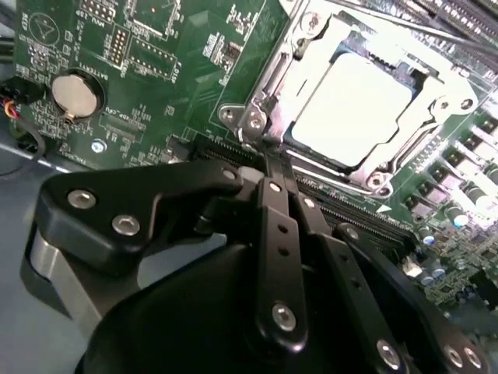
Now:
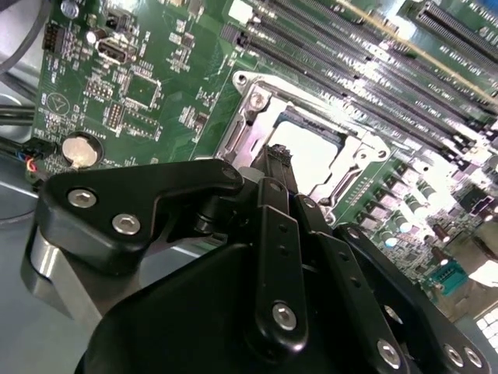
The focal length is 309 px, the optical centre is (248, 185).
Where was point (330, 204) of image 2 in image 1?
[390, 170]
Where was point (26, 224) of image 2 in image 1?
[8, 188]
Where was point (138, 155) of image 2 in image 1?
[150, 102]
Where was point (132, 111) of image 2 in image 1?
[142, 39]
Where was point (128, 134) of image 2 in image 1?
[137, 73]
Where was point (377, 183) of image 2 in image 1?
[451, 144]
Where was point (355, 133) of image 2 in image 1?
[437, 74]
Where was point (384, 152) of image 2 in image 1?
[469, 101]
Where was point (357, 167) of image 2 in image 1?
[433, 120]
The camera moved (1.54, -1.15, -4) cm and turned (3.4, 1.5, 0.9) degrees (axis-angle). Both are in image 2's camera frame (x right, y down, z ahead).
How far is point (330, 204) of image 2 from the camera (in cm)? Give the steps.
In image 1: (390, 170)
Lens distortion: small
Without the rotation = (390, 170) rotated by (-3.4, -1.5, -0.9) degrees = (380, 186)
Disparity in x = 380 − 330 = 50 px
Pixels from centre = 380 − 248 = 132 px
Depth = (focal length × move right − pixels from centre × move ahead) ÷ disparity = (309 × 1.54 − 132 × (-4)) ÷ 50 = (475.86 − (-528)) ÷ 50 = 1003.86 ÷ 50 = 20.1 cm
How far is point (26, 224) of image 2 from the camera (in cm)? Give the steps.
In image 1: (8, 188)
Lens distortion: small
Without the rotation = (8, 188) rotated by (-3.4, -1.5, -0.9) degrees = (-6, 211)
Disparity in x = -6 − 26 = -32 px
Pixels from centre = -6 − 248 = -254 px
Depth = (focal length × move right − pixels from centre × move ahead) ÷ disparity = (309 × 1.54 − (-254) × (-4)) ÷ (-32) = (475.86 − 1016) ÷ (-32) = -540.14 ÷ (-32) = 16.9 cm
